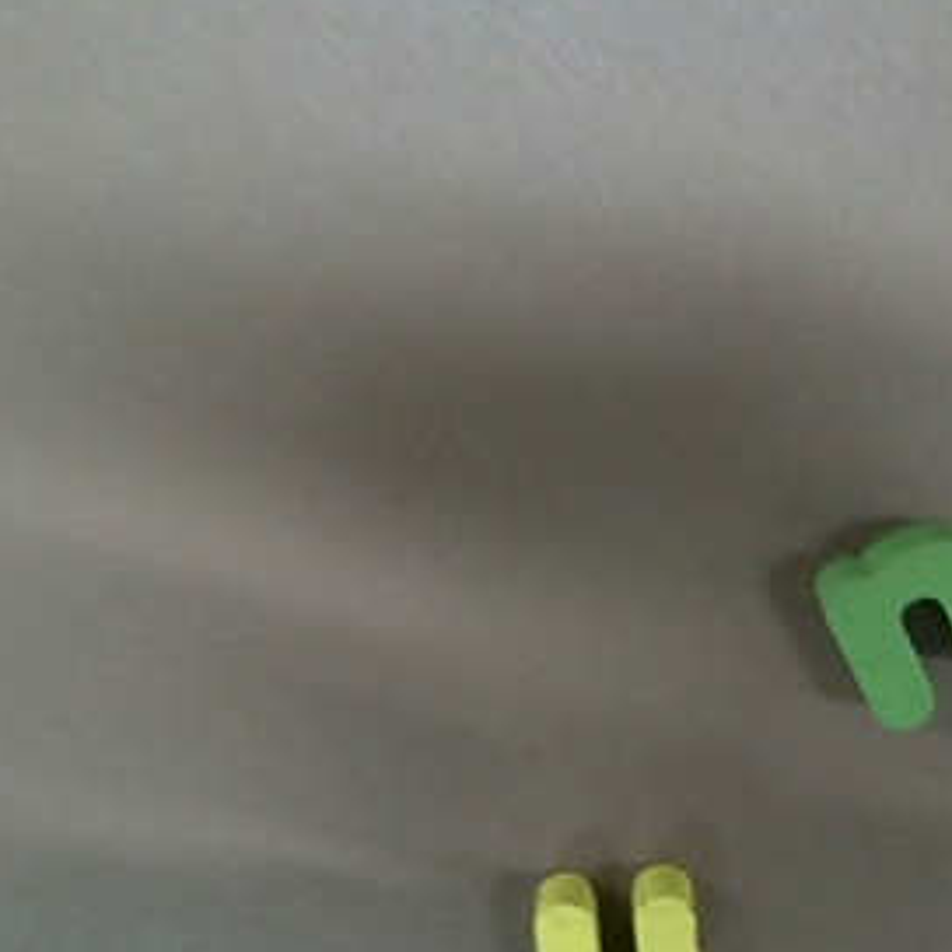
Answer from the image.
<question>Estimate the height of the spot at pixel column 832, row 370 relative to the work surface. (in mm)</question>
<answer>0 mm</answer>
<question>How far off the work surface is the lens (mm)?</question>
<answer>171 mm</answer>
